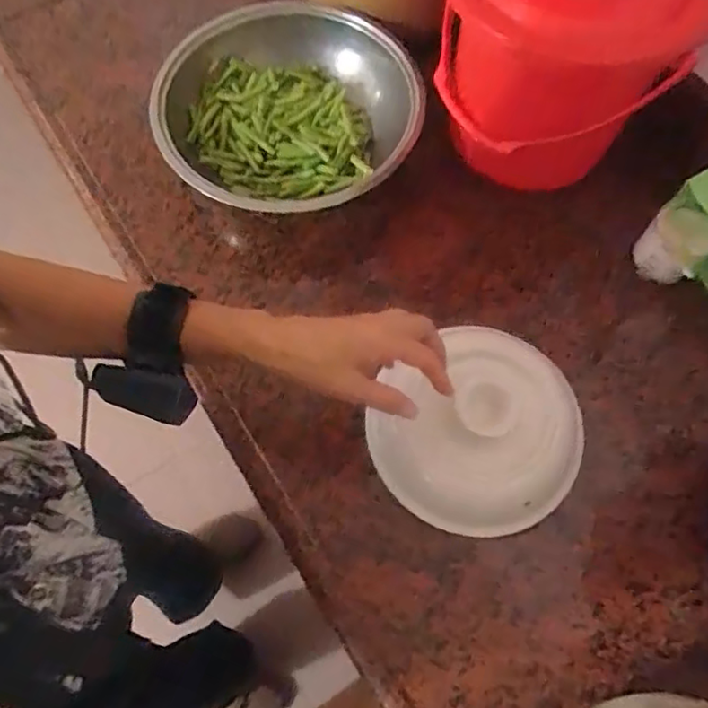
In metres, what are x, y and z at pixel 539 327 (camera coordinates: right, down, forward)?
(0.191, -0.027, 0.637)

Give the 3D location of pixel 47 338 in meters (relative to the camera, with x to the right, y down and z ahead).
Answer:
(-0.219, -0.011, 0.437)

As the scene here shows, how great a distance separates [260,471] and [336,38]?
0.484 meters

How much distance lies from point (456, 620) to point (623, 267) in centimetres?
39.8

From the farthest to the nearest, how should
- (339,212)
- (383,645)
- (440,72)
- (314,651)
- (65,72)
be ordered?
(314,651), (65,72), (339,212), (440,72), (383,645)

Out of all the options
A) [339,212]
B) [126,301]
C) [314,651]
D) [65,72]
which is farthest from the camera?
[314,651]

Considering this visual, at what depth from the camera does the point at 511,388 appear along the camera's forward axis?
52.1cm

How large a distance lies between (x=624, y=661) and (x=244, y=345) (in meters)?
0.405

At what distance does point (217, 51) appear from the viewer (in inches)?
27.76

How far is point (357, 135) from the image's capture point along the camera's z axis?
68.0cm

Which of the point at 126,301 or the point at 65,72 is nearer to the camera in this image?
the point at 126,301

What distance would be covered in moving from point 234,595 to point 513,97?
1072 mm

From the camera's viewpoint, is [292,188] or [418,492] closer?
[418,492]

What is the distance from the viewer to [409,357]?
0.463 m

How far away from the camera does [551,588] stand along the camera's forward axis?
0.529 meters

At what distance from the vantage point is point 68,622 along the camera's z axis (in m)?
0.361

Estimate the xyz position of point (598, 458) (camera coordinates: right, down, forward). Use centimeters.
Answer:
(22.8, 9.7, 57.6)

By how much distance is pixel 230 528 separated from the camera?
1.297 metres

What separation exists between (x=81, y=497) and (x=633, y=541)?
461 mm

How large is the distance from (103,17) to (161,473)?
862 mm

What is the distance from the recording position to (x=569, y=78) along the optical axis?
19.70 inches

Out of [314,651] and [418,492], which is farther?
[314,651]

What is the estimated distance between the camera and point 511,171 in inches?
25.76
